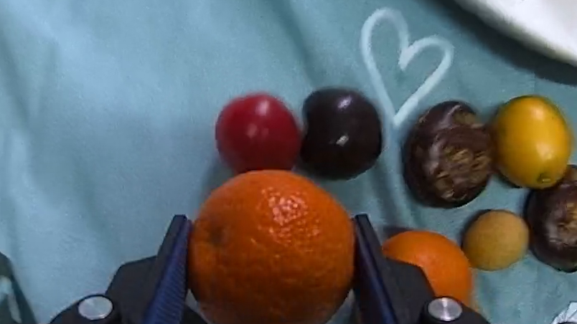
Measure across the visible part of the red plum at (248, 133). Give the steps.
Physical size: about 2.9 cm
Endpoints: (214, 136), (300, 129)
Size in pixels = sqrt((300 - 214)^2 + (136 - 129)^2) = 86 px
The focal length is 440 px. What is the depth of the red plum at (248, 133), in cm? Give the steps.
Depth = focal length * physical size / size in pixels = 440 * 2.9 / 86 = 14.8 cm
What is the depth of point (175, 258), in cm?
9.7
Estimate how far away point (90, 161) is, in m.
0.159
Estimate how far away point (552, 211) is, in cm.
15.4
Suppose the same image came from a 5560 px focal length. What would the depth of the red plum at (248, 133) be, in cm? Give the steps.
Depth = focal length * physical size / size in pixels = 5560 * 2.9 / 86 = 187.5 cm
